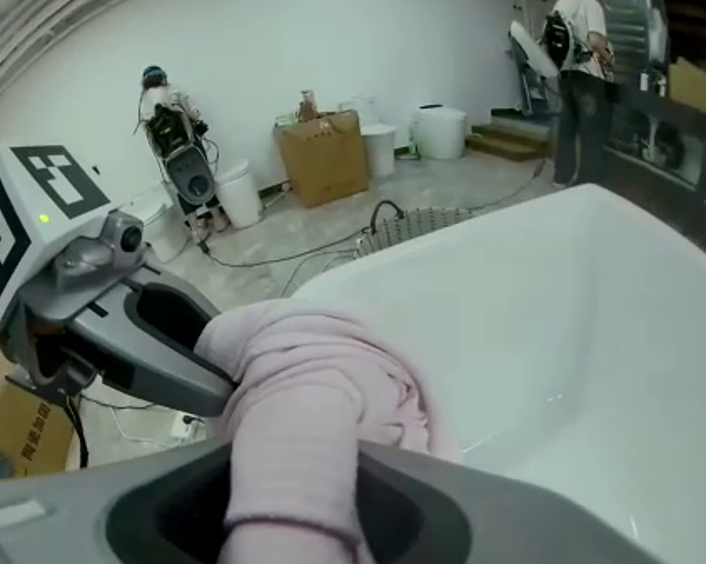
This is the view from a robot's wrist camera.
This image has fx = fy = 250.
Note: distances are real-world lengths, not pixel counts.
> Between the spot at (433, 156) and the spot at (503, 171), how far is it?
0.76 metres
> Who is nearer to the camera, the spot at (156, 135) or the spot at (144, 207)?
The spot at (156, 135)
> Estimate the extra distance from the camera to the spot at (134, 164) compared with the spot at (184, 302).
1.70 metres
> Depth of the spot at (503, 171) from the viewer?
2.21 metres
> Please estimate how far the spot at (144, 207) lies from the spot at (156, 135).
0.71 metres
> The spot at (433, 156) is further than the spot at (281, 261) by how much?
1.11 metres
